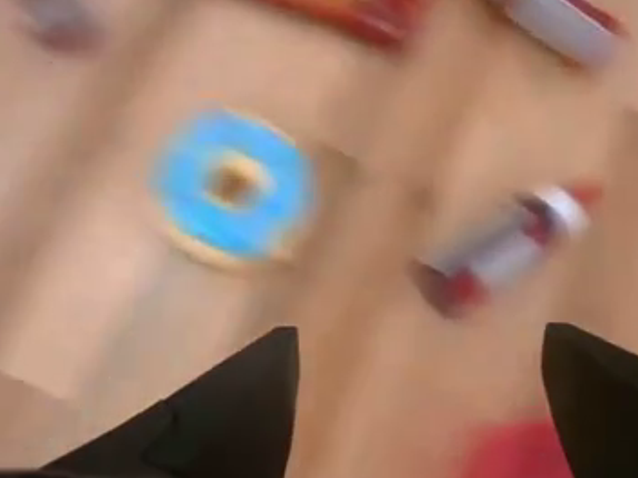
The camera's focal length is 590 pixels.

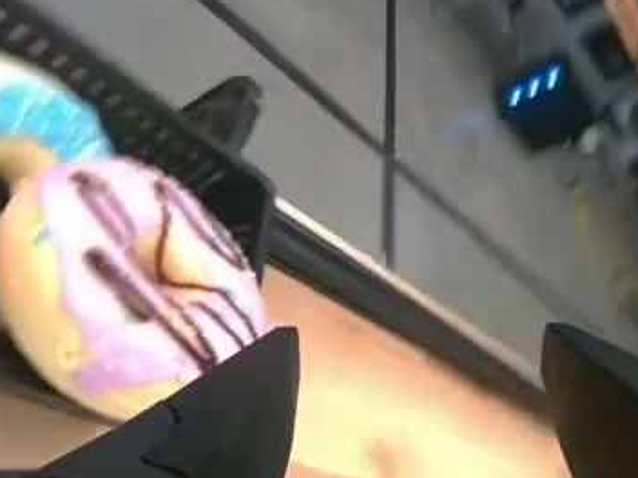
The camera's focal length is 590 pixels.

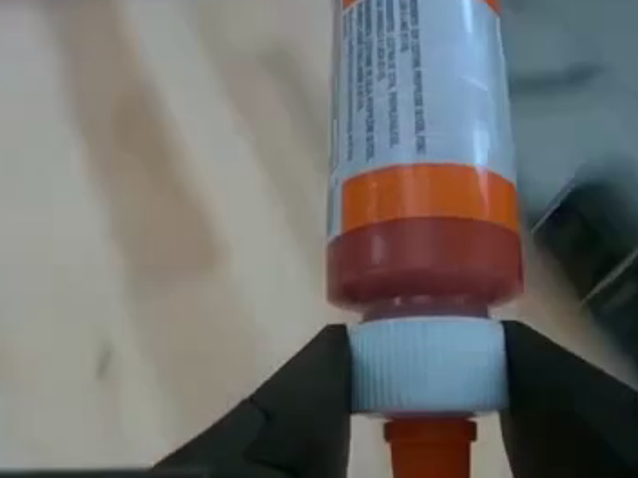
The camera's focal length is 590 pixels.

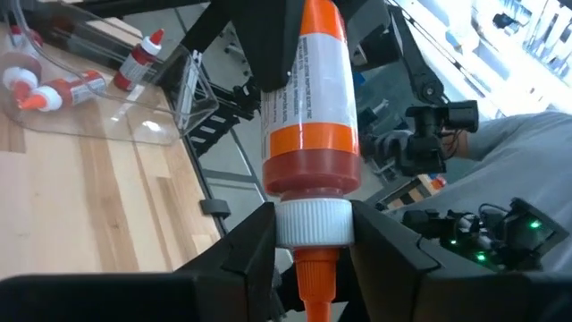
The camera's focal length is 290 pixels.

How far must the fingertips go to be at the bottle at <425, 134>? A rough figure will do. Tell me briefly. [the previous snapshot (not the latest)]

About 4 cm.

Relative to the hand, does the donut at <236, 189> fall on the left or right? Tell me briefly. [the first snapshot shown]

Left, I think.

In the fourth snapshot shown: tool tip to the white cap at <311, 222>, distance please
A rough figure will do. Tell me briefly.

2 cm in a straight line.

